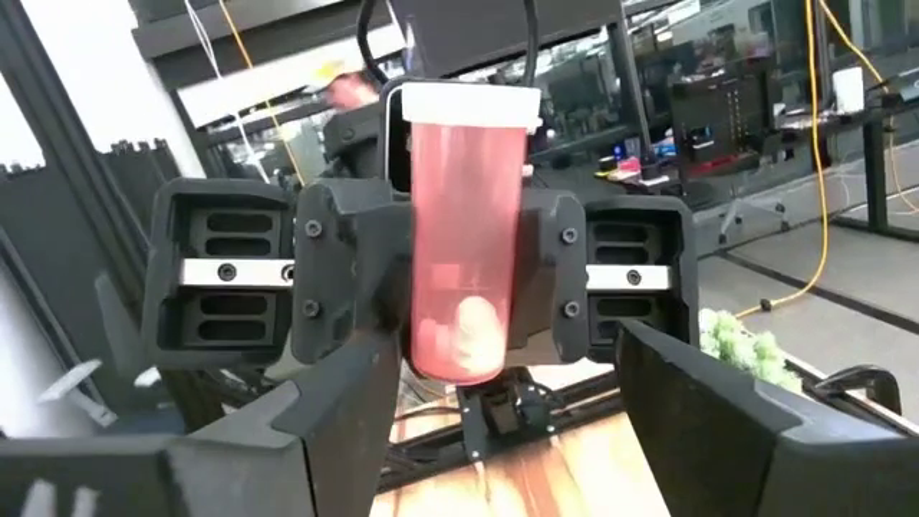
from the fingertips, is the orange white-capped medicine bottle under 5 cm away
A) No B) Yes
Answer: B)
